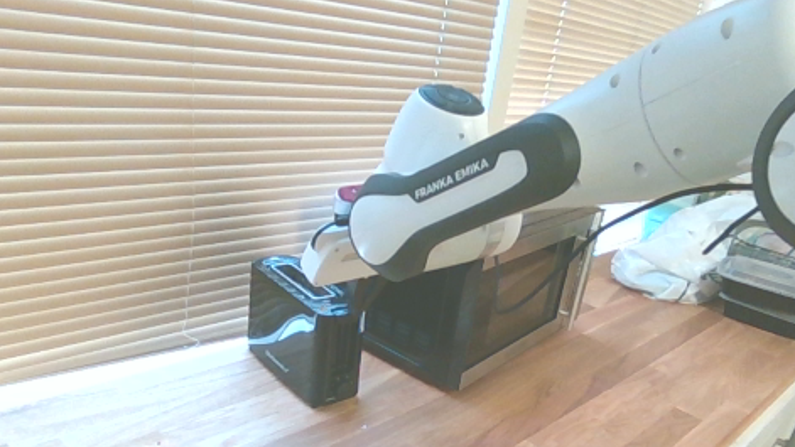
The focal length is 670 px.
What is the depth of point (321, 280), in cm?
77.1
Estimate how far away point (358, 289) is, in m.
0.850
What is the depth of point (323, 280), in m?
0.773
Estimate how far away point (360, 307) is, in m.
0.888
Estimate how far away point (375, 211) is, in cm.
59.2
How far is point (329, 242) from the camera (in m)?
0.735
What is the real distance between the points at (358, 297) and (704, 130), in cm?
52.4
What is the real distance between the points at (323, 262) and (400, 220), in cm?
19.4
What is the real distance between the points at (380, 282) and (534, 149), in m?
0.415
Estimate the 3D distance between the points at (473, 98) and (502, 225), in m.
0.135
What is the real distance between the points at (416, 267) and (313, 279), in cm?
20.0
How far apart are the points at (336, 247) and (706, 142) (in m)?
0.418
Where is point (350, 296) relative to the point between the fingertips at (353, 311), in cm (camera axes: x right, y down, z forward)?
-0.1, -1.9, -2.7
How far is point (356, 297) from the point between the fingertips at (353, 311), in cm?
4.9
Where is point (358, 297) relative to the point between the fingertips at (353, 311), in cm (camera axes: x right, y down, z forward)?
1.2, -1.6, -4.6
